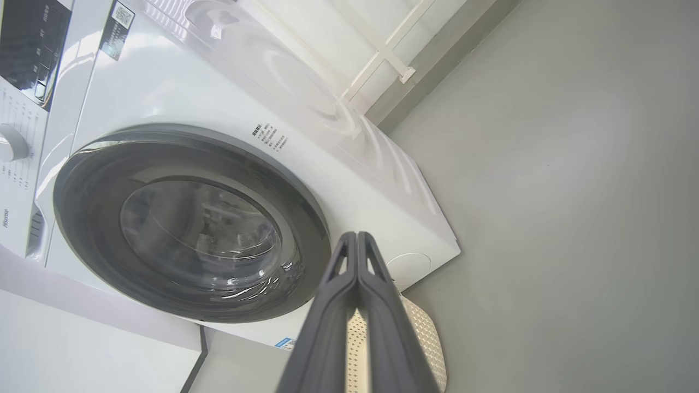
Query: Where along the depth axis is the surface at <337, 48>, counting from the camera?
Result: Approx. 120.1 cm.
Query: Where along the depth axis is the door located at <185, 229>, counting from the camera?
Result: Approx. 52.1 cm.
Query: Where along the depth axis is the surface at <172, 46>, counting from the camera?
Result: Approx. 31.8 cm.
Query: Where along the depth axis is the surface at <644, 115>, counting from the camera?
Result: Approx. 44.7 cm.
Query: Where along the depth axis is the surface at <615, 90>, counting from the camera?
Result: Approx. 50.9 cm.
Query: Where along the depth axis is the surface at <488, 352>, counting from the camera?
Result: Approx. 46.4 cm.
